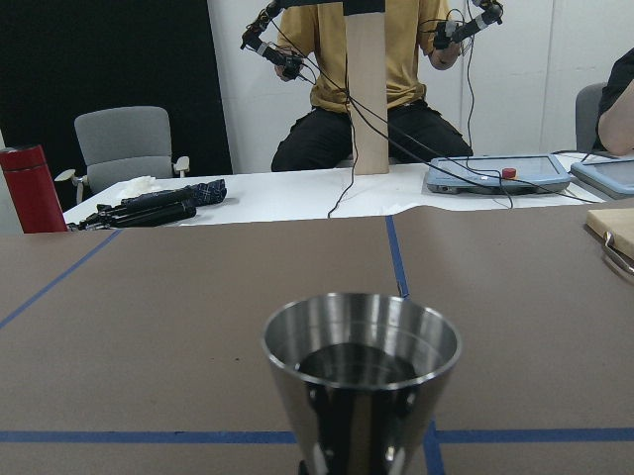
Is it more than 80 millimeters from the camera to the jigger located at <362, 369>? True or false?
true
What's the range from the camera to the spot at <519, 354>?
35.5 centimeters
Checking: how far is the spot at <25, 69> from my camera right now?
219.1 centimeters
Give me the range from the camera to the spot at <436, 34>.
123.7 centimeters
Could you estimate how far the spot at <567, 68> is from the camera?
230.6 centimeters
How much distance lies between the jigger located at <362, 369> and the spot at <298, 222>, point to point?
53.3 centimeters
